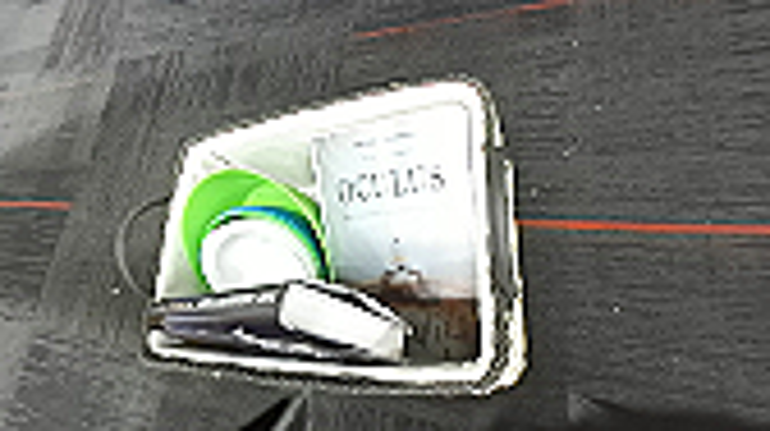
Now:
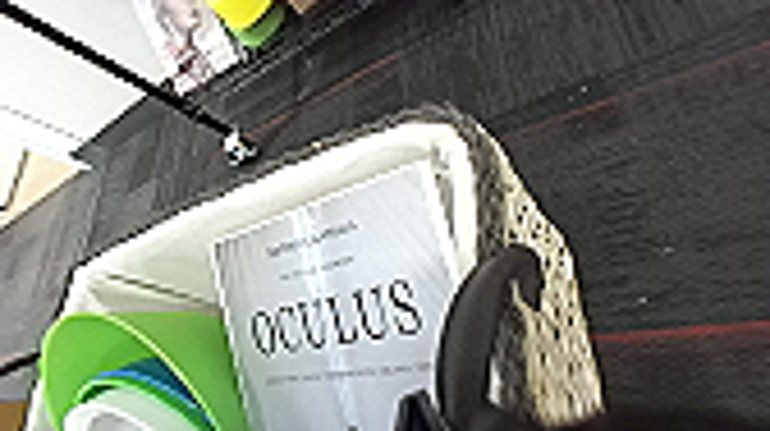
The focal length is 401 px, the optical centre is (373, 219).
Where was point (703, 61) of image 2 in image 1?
out of view
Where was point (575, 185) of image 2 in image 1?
[508, 78]
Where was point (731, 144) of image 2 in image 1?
[657, 63]
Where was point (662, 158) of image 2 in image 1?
[594, 65]
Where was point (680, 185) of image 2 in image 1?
[602, 93]
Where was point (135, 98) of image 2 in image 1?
out of view
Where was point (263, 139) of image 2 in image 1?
out of view
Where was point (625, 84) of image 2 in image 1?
out of view
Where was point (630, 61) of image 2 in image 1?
out of view
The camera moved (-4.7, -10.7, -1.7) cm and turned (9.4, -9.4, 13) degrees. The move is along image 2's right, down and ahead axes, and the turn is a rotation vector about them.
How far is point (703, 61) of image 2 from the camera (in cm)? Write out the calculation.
In image 1: out of view, so can't triangulate
Estimated depth ≈ 51.8 cm
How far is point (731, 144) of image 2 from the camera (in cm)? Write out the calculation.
In image 1: (657, 63)
Lens distortion: small
With the camera's turn undone = (657, 63) rotated by (-9.4, 9.4, -13) degrees = (704, 49)
Parallax in y = 49 - 144 = -95 px
Pixels from centre = 49 - 219 = -170 px
Depth = (focal length · move down - pixels from centre · move ahead) / parallax = (401 · (-10.7) - (-170) · (-1.7)) / (-95) = (-4290.7 - 289) / (-95) = -4579.7 / (-95) = 48.2 cm
